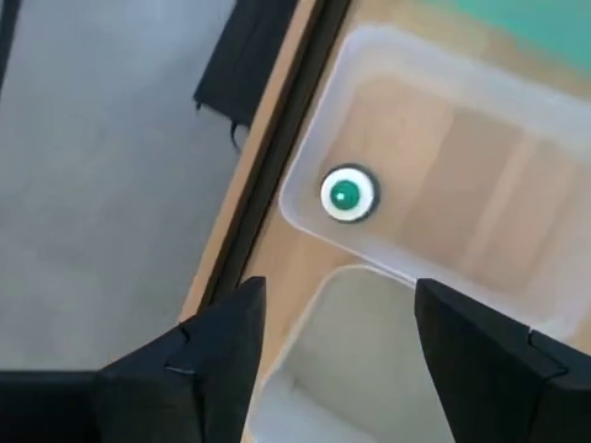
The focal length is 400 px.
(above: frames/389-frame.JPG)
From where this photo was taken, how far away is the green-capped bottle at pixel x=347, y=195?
About 20.3 centimetres
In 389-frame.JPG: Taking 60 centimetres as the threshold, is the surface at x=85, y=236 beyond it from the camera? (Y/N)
Y
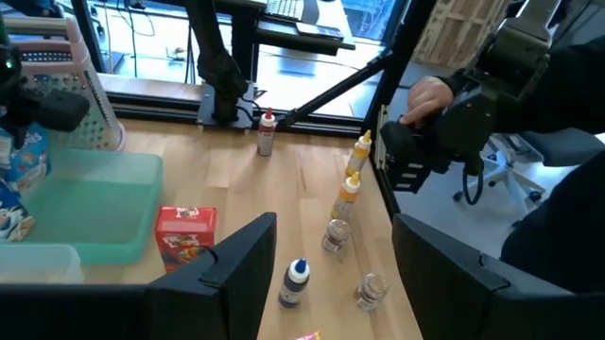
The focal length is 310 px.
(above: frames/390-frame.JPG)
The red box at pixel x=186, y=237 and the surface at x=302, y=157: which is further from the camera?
The surface at x=302, y=157
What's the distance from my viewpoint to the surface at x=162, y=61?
About 242.0 centimetres
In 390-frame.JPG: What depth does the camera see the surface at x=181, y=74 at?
About 234.6 centimetres
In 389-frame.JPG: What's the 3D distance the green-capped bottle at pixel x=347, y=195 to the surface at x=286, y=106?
About 12.2 centimetres
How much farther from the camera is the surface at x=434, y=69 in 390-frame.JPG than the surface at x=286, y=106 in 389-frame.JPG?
325.7 centimetres
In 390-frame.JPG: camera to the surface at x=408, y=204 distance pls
About 183.3 centimetres
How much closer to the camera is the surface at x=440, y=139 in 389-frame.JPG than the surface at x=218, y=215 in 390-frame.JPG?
27.9 centimetres
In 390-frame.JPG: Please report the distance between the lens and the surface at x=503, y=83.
About 32.1 centimetres
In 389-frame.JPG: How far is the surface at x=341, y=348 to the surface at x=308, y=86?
About 19.9 centimetres
